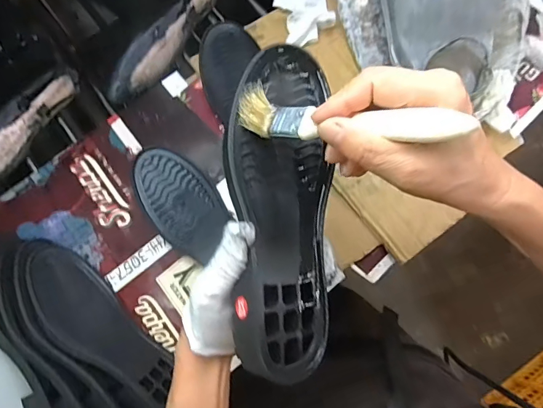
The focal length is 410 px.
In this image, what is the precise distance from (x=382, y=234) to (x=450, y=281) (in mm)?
846

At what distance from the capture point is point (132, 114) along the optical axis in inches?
20.43

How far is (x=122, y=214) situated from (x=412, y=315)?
3.093 ft

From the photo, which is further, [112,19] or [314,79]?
[112,19]

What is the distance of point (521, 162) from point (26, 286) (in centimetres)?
139.6

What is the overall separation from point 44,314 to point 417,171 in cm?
36.7

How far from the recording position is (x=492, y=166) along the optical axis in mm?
246

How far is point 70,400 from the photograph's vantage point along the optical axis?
1.253ft

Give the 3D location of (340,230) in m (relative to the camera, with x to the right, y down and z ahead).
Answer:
(0.078, 0.030, 0.464)

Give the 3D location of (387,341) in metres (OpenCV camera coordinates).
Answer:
(0.138, 0.163, 0.494)

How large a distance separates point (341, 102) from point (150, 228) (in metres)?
0.319

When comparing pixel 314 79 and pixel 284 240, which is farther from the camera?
pixel 314 79

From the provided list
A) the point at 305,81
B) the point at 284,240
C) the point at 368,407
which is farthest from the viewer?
the point at 368,407

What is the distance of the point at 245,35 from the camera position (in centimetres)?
51.8

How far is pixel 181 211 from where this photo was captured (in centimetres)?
47.8

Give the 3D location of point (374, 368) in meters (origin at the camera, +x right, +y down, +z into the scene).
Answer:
(0.110, 0.177, 0.444)

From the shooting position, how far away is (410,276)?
1.194 meters

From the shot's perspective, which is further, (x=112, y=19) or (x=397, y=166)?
(x=112, y=19)

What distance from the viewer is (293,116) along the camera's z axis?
27.5 cm

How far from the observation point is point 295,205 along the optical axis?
292 mm

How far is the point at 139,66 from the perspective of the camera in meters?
0.521

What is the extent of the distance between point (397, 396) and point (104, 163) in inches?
16.40

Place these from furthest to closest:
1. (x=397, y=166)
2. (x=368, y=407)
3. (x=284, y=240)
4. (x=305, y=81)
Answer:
(x=368, y=407) > (x=305, y=81) > (x=284, y=240) > (x=397, y=166)
